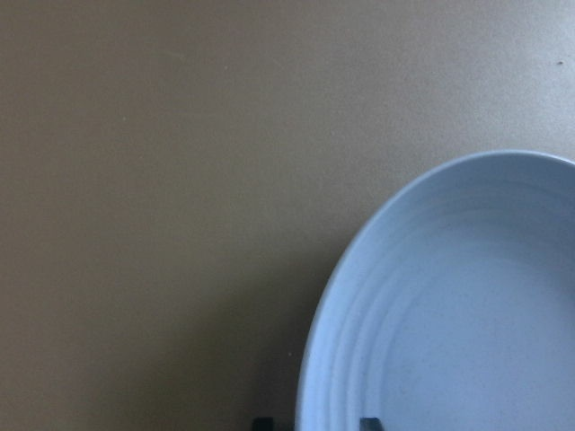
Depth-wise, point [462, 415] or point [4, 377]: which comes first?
point [4, 377]
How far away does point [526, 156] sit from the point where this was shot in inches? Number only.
7
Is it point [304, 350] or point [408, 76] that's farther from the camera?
point [408, 76]
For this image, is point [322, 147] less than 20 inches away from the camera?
Yes.
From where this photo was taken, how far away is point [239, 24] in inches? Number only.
8
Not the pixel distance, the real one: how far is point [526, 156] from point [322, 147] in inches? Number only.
4
